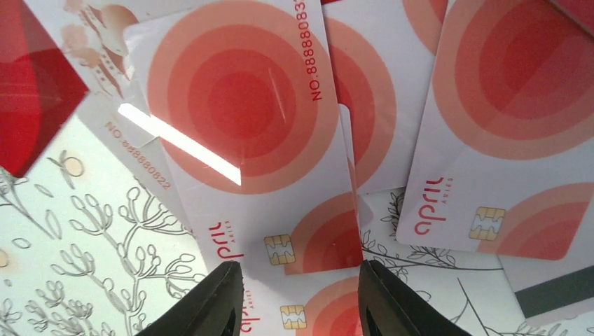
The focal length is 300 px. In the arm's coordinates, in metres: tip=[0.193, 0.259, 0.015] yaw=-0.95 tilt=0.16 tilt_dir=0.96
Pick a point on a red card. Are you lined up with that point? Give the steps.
Red card: at (42, 87)
Going straight down, the gripper lands at: (306, 262)
Error right in the picture ≈ -0.080 m
Error up in the picture ≈ 0.060 m
Picture right, in the arm's axes = (cos(yaw), sin(yaw)) = (cos(-0.95), sin(-0.95)) = (0.582, -0.813)
Picture up, in the arm's axes = (-sin(yaw), cos(yaw)) = (0.813, 0.582)
Move = error right × picture right + error up × picture up = -0.080 × (0.582, -0.813) + 0.060 × (0.813, 0.582) = (0.002, 0.100) m
Target = tip + move = (0.193, 0.259) + (0.002, 0.100) = (0.195, 0.359) m
Length of the move = √(0.002² + 0.100²) = 0.100 m
Lined up (within 0.02 m)? 0.100 ≥ 0.02, so no
